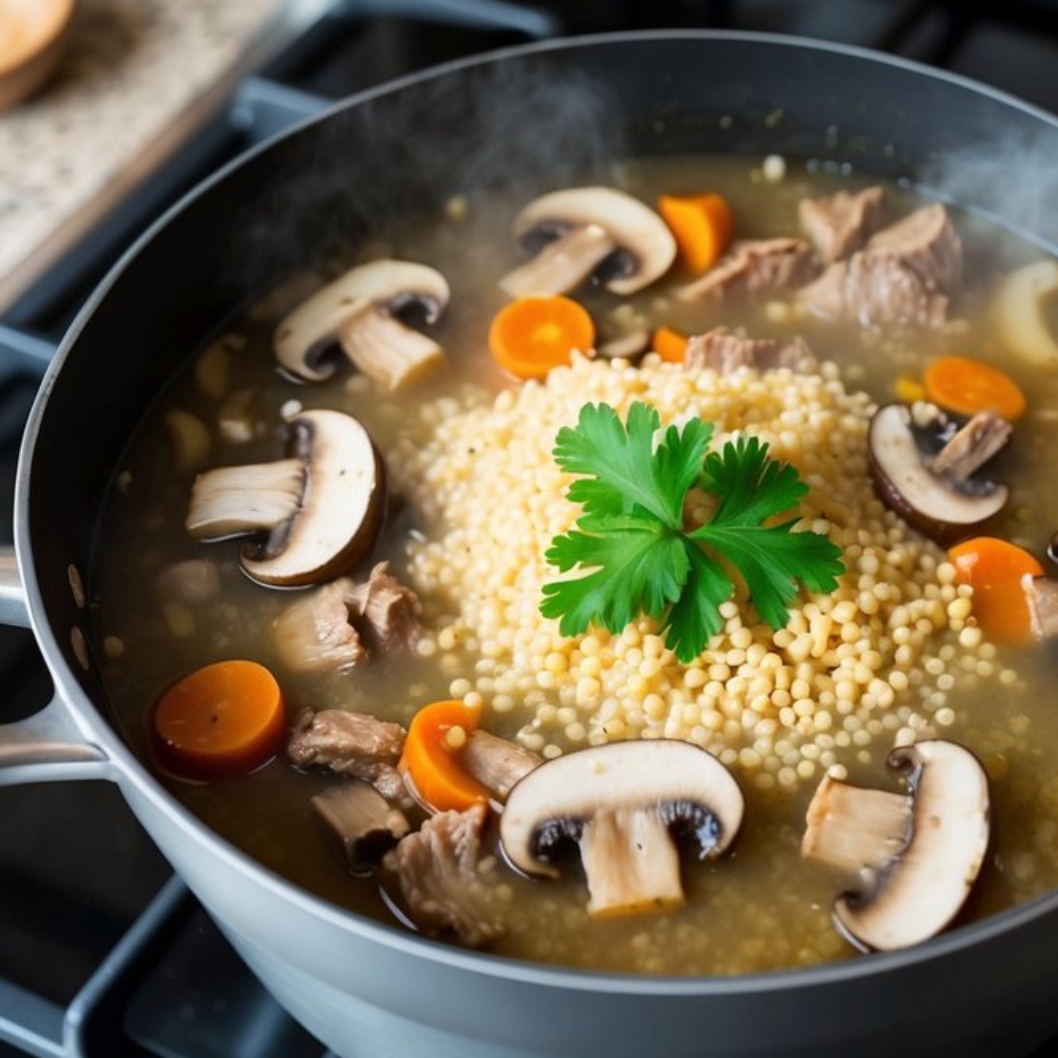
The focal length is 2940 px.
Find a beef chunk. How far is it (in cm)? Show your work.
Location: (894, 274)
Opposite edges: (813, 309), (960, 244)
Span in the image = sqrt((960 - 813)^2 + (309 - 244)^2) = 161 px
True span: about 3.8 cm
Depth = focal length * true span / span in the image = 2940 * 3.8 / 161 = 69.4 cm
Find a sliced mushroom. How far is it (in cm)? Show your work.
Location: (624, 818)
Opposite edges: (500, 834), (743, 805)
Span in the image = sqrt((743 - 500)^2 + (834 - 805)^2) = 245 px
True span: about 4.8 cm
Depth = focal length * true span / span in the image = 2940 * 4.8 / 245 = 57.6 cm
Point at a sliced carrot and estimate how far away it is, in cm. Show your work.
Location: (218, 719)
Opposite edges: (158, 748), (280, 692)
Span in the image = sqrt((280 - 158)^2 + (748 - 692)^2) = 134 px
True span: about 2.8 cm
Depth = focal length * true span / span in the image = 2940 * 2.8 / 134 = 61.4 cm
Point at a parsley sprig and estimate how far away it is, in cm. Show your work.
Location: (661, 540)
Opposite edges: (571, 497), (842, 564)
Span in the image = sqrt((842 - 571)^2 + (564 - 497)^2) = 279 px
True span: about 5.7 cm
Depth = focal length * true span / span in the image = 2940 * 5.7 / 279 = 60.1 cm
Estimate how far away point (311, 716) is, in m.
0.611
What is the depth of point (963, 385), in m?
0.679
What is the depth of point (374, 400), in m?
0.684
